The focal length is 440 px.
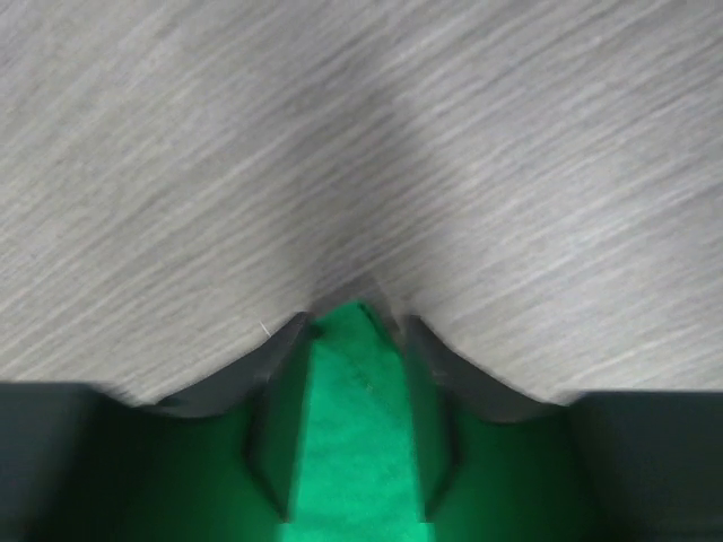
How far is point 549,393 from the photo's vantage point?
15.5cm

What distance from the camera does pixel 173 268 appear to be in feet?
0.515

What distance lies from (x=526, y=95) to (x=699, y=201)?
6.1cm

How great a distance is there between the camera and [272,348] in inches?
4.26

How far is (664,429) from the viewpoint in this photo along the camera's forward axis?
33 mm

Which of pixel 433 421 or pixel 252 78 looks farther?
pixel 252 78

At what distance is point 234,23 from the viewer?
0.130m

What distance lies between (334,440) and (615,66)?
154mm

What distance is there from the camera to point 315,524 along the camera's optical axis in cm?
18.4

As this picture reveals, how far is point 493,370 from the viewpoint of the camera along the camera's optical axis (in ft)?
0.507

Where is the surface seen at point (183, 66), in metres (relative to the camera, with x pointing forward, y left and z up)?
(0.135, 0.055, 0.063)

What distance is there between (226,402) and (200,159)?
0.316 ft

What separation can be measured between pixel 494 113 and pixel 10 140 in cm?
16.0

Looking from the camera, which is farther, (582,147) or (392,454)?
(392,454)

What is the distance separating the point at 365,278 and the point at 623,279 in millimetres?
82

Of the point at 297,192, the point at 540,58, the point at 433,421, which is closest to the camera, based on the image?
the point at 433,421

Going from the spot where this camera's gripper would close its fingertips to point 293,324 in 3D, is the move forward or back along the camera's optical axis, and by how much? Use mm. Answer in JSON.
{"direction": "back", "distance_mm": 19}

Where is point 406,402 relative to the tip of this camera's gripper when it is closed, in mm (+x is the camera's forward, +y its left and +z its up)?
(11, -18, -30)

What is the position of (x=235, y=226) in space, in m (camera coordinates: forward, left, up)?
(0.149, 0.043, 0.015)

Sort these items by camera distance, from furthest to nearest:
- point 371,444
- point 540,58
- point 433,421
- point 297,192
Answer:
point 371,444 > point 297,192 > point 540,58 > point 433,421

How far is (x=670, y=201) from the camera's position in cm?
13.1

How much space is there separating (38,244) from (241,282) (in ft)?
0.254

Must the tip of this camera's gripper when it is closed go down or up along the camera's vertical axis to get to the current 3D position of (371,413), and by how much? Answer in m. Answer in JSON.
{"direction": "down", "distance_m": 0.035}

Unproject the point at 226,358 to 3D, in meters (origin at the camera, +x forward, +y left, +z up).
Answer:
(0.166, 0.051, -0.033)

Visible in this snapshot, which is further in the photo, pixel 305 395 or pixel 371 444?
pixel 371 444

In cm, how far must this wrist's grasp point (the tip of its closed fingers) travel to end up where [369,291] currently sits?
1.2

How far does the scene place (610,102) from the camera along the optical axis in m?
0.125
